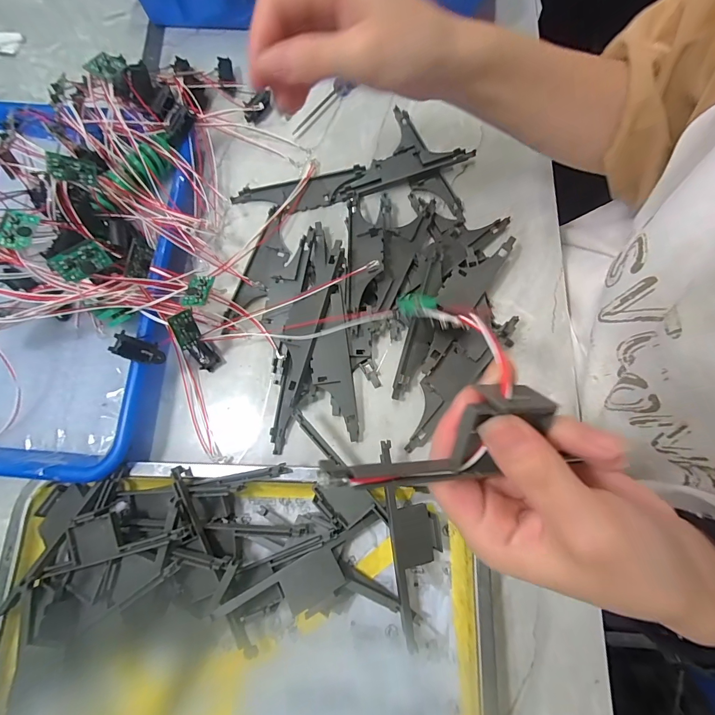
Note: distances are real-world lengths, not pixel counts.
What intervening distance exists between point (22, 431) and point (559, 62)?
18.72 inches

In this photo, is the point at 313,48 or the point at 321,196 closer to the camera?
the point at 313,48

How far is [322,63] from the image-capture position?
0.199 metres

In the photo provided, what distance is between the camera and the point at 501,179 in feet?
1.163

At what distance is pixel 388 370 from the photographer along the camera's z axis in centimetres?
31.4

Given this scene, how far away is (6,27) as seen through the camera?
1.317ft

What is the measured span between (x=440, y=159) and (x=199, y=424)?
1.055ft

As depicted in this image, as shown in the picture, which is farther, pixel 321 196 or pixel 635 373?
pixel 321 196

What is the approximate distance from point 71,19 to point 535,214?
0.544 m

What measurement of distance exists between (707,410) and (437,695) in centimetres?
24.9

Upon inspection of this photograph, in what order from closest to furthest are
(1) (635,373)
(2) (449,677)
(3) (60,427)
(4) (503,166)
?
(1) (635,373) < (2) (449,677) < (3) (60,427) < (4) (503,166)

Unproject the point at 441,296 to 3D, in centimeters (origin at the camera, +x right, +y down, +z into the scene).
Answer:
(7.0, -5.1, 30.5)

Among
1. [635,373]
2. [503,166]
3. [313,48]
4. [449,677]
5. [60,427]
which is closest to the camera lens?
[313,48]

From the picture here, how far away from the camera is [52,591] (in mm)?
266

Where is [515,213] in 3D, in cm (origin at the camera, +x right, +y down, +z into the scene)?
(14.8, -13.5, 34.6)

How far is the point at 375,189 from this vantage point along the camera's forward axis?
348 mm

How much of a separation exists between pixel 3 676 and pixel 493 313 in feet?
1.499

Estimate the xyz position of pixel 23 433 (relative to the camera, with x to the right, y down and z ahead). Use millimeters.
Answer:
(-269, 61, 297)

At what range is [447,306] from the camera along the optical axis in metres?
0.304

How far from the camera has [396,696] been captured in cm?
25.1

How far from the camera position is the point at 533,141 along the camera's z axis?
281 millimetres

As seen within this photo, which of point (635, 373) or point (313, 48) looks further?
point (635, 373)

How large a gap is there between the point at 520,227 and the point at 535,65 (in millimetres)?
133
